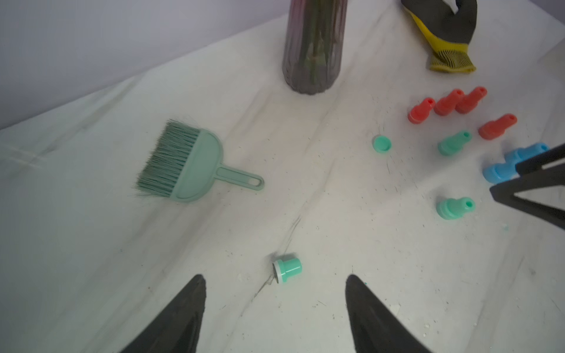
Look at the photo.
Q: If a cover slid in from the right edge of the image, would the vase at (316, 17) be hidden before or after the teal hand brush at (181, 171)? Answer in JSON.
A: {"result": "before"}
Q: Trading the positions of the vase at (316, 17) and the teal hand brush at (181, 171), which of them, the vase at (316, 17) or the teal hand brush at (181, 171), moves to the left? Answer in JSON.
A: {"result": "the vase"}
